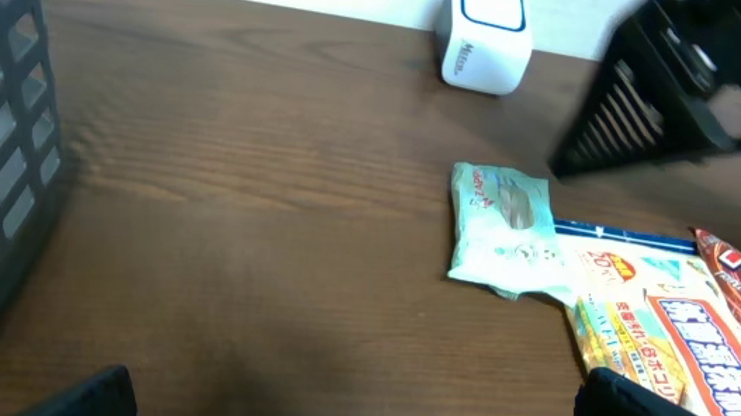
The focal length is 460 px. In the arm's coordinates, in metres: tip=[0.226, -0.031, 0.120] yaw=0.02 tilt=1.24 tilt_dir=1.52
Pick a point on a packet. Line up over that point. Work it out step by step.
Packet: at (508, 259)
Where the gripper would land: below the picture
Offset right in the picture ≈ 0.126 m
Offset up in the picture ≈ 0.152 m
Picture right, in the arm's axes = (cos(yaw), sin(yaw)) = (cos(0.02), sin(0.02)) = (1.000, 0.020)
Picture up, in the arm's axes = (-sin(yaw), cos(yaw)) = (-0.020, 1.000)
Move = offset right · picture right + offset up · picture up = 0.126 · (1.000, 0.020) + 0.152 · (-0.020, 1.000) = (0.123, 0.155) m
New position = tip + move = (0.226, -0.031) + (0.123, 0.155) = (0.349, 0.124) m
Distance to move = √(0.123² + 0.155²) = 0.198 m
Already lined up (within 0.02 m)? 0.198 ≥ 0.02, so no
